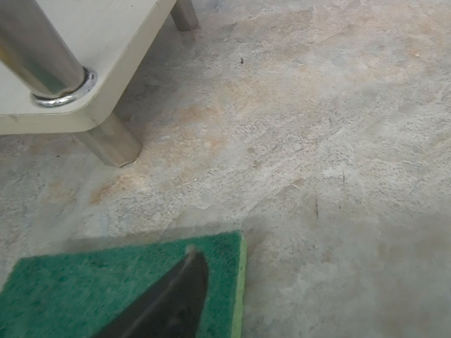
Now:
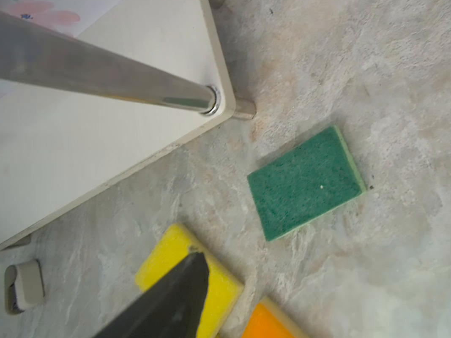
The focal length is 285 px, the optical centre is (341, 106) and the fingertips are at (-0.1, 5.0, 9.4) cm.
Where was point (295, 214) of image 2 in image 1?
out of view
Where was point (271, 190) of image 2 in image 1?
[39, 316]
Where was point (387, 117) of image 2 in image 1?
[333, 264]
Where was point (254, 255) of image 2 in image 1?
out of view
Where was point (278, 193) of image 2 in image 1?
[47, 331]
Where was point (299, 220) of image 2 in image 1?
out of view
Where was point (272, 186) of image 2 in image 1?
[49, 306]
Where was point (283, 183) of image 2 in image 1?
[74, 311]
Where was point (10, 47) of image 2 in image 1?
out of view
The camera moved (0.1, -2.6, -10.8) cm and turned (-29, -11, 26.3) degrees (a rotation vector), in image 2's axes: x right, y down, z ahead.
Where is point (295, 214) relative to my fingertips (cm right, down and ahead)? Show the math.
In image 1: out of view, so can't triangulate
Estimated depth ≈ 29.2 cm
Right of the camera ≈ -4.6 cm
Down from the camera ≈ 10.4 cm
Offset = (right, down, depth) − fingertips = (-4.6, 10.4, 29.2) − (-0.1, 5.0, 9.4) = (-4.5, 5.4, 19.8) cm
Between the fingers? no
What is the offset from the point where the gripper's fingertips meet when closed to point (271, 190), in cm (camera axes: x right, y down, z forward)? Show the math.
In image 1: (39, 316)
Lens distortion: small, but non-square pixels can throw off triangulation
Estimated depth ≈ 30.5 cm
Right of the camera ≈ -7.3 cm
Down from the camera ≈ 8.5 cm
Offset = (right, down, depth) − fingertips = (-7.3, 8.5, 30.5) − (-0.1, 5.0, 9.4) = (-7.2, 3.5, 21.1) cm
Between the fingers? no
